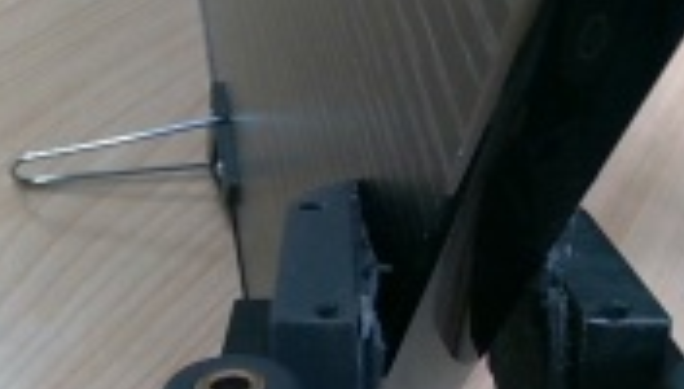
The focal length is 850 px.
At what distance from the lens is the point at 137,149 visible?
12.17 inches

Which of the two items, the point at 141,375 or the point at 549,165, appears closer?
the point at 549,165

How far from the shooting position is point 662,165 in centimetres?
44.4

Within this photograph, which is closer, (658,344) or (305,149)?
(658,344)

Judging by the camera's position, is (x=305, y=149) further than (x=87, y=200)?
No

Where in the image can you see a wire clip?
(114,149)

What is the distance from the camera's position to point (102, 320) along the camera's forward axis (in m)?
0.265

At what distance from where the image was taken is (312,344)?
8.1cm

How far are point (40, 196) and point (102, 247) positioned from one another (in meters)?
0.027

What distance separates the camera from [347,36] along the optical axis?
0.132 metres

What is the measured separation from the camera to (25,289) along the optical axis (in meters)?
0.260

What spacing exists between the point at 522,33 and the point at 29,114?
264 mm

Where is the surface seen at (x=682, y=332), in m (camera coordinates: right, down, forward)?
(0.154, 0.063, 0.376)

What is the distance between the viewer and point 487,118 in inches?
2.81

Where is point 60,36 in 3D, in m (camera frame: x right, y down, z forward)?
(-0.107, -0.059, 0.324)

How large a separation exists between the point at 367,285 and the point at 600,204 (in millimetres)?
334

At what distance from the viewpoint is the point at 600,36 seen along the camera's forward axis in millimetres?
63
